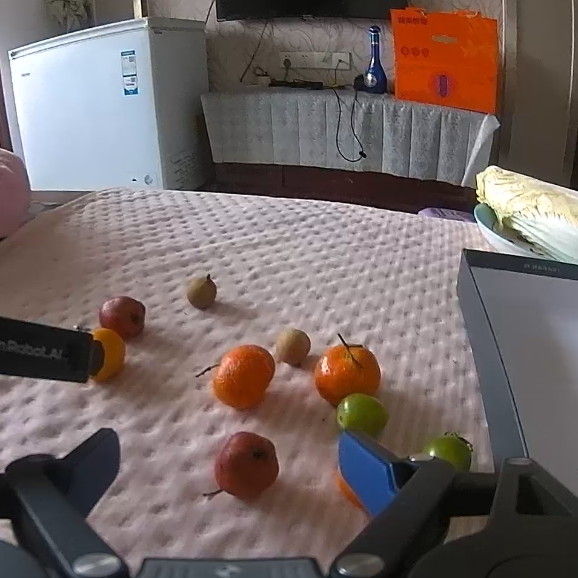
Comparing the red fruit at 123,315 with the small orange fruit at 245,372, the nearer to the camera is the small orange fruit.
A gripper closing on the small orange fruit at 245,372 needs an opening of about 1.2 inches.
